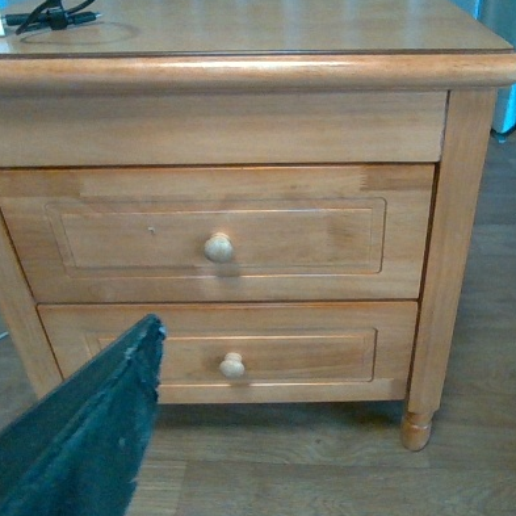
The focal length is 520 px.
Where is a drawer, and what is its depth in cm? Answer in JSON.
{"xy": [271, 233], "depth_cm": 46.8}
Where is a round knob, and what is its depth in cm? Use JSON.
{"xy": [233, 368], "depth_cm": 54.0}
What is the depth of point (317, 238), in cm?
47.3
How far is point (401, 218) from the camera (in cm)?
46.4
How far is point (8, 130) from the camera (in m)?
0.409
